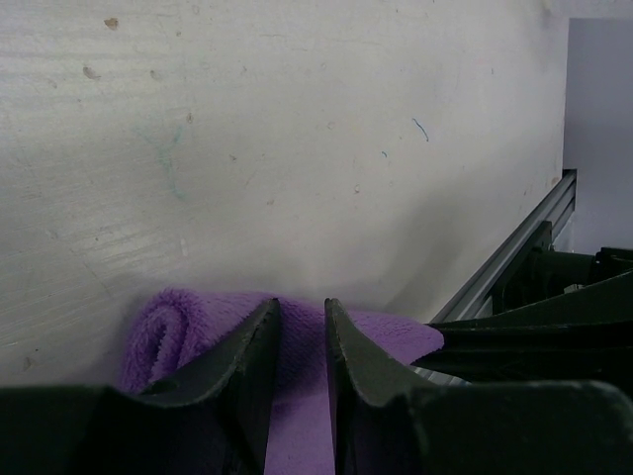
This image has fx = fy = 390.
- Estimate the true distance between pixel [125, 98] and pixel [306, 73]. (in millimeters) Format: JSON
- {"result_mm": 78}
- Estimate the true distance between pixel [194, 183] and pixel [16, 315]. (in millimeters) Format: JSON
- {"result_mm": 60}
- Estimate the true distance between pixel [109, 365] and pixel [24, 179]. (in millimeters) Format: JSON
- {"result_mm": 56}
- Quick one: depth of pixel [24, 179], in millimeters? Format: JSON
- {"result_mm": 94}
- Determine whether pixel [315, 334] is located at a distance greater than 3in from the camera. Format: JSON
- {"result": true}
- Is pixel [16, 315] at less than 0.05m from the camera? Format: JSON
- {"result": false}
